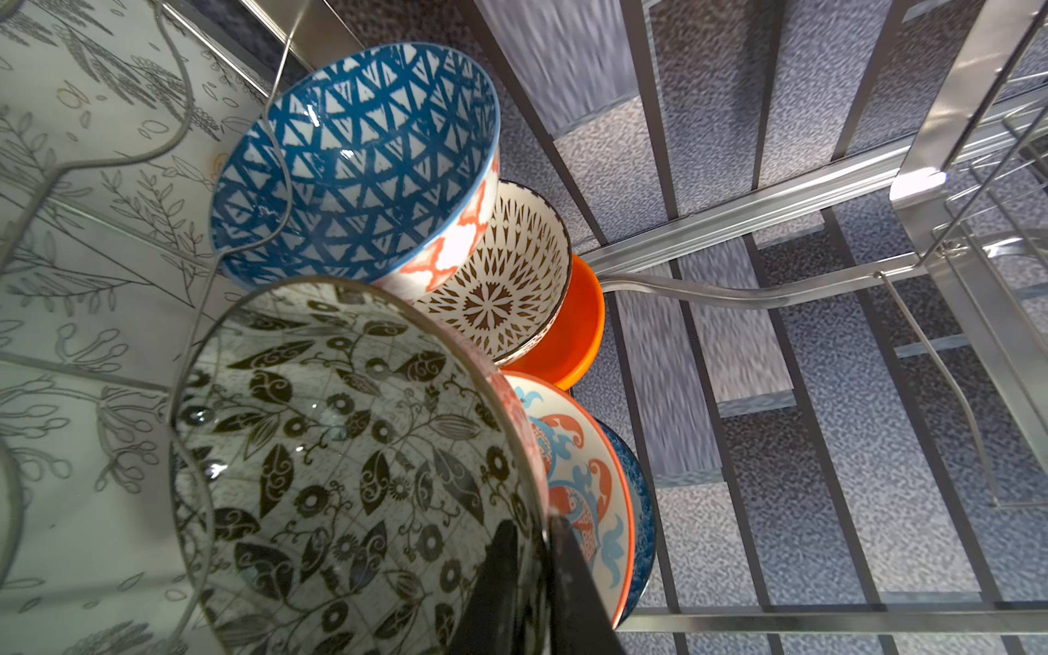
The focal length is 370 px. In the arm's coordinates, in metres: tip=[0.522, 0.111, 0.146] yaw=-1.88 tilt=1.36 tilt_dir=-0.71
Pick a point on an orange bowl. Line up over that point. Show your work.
Orange bowl: pixel (584, 331)
Going straight down, the gripper lands at: (448, 547)
Error right in the image ≈ 0.102 m
Error up in the image ≈ 0.138 m
Image right, in the arm's axes = (cos(yaw), sin(yaw)) = (cos(-1.88), sin(-1.88)) = (-0.304, -0.953)
Image up, in the arm's axes = (-sin(yaw), cos(yaw)) = (0.953, -0.304)
Move = error right × image right + error up × image up = 0.102 × (-0.304, -0.953) + 0.138 × (0.953, -0.304) = (0.101, -0.139) m
Target = tip + move = (0.522, 0.111) + (0.101, -0.139) = (0.623, -0.028) m
Distance to move = √(0.101² + (-0.139)²) = 0.172 m
Lined up before the move (within 0.02 m)? 0.172 ≥ 0.02, so no
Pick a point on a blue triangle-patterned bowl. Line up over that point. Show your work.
Blue triangle-patterned bowl: pixel (387, 124)
Going straight down, the gripper lands at: (448, 547)
Error right in the image ≈ -0.054 m
Error up in the image ≈ 0.164 m
Image right, in the arm's axes = (cos(yaw), sin(yaw)) = (cos(-1.88), sin(-1.88)) = (-0.304, -0.953)
Image up, in the arm's axes = (-sin(yaw), cos(yaw)) = (0.953, -0.304)
Move = error right × image right + error up × image up = -0.054 × (-0.304, -0.953) + 0.164 × (0.953, -0.304) = (0.173, 0.002) m
Target = tip + move = (0.522, 0.111) + (0.173, 0.002) = (0.695, 0.113) m
Distance to move = √(0.173² + 0.002²) = 0.173 m
Lined up before the move (within 0.02 m)? 0.173 ≥ 0.02, so no
